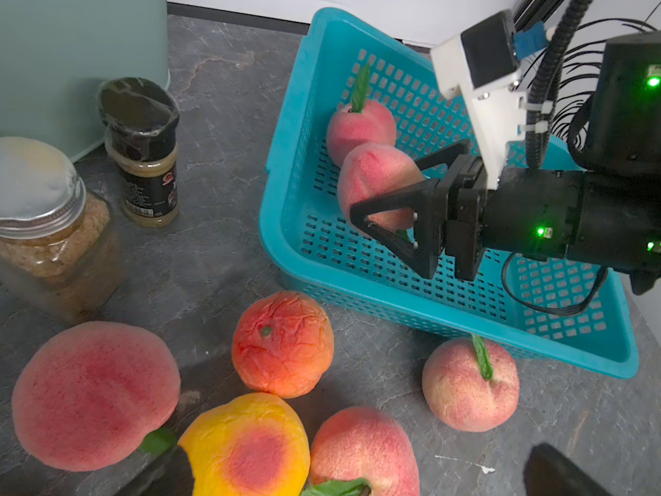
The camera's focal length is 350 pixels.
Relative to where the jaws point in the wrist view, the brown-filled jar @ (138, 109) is 7 cm up.
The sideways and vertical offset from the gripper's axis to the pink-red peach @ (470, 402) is 9 cm right and 13 cm down.
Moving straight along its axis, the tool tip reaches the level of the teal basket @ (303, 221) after 26 cm.
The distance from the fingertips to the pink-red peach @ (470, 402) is 21 cm.
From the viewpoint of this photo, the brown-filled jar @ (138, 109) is 20 cm away.
